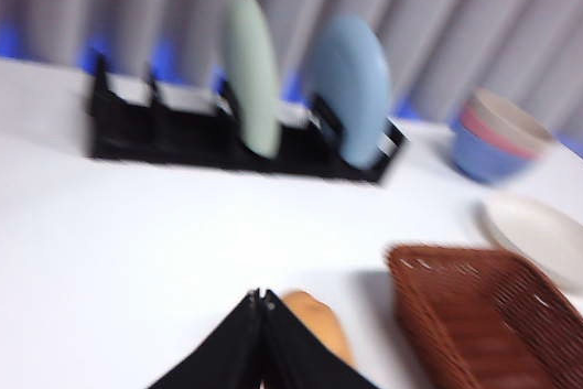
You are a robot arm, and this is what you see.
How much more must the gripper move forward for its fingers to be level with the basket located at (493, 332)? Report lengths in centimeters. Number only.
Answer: 31.1
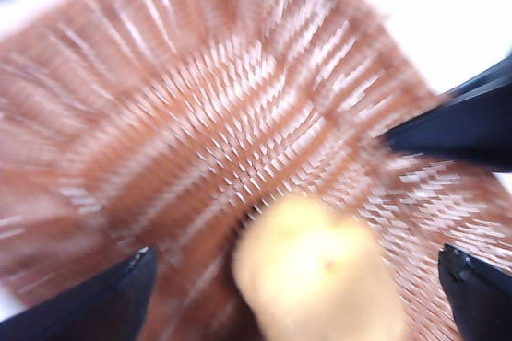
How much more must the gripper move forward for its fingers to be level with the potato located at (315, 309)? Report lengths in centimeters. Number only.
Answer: 2.8
